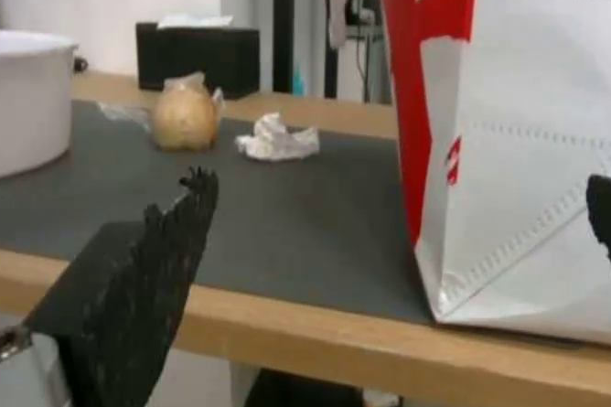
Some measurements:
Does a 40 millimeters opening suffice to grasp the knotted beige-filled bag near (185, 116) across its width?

nope

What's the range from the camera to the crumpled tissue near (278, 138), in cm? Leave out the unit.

53.3

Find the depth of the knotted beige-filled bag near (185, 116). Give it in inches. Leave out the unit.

21.1

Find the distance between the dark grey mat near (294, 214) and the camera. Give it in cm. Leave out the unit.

40.8

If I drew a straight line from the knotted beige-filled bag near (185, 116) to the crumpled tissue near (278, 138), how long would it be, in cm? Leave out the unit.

11.6

